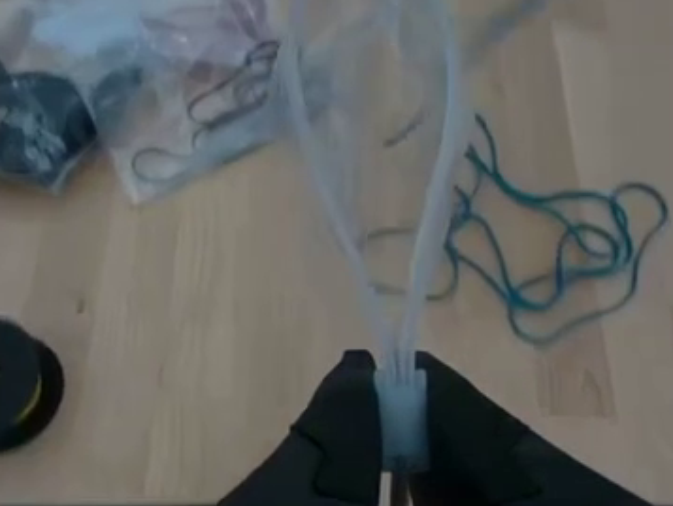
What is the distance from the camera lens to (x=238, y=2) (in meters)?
0.45

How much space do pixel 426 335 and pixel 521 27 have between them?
25.4 centimetres

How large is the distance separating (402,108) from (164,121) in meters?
0.16

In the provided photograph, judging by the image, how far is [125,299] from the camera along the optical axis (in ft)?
1.20

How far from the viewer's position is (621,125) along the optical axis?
421 mm

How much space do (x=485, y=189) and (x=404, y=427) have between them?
32.5 centimetres

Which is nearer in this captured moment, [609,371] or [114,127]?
[609,371]

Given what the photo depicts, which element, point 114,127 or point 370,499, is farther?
point 114,127

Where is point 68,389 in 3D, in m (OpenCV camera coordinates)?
(-0.151, 0.077, 0.343)

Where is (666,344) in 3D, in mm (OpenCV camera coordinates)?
(194, 54, 354)

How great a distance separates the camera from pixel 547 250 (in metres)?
0.38

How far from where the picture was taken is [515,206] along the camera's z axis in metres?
0.39

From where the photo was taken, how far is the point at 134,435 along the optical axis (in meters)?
0.33

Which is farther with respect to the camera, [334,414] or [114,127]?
[114,127]

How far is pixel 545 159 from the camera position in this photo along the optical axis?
40.9 centimetres

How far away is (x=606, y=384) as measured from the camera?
345mm

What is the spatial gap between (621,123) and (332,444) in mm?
419

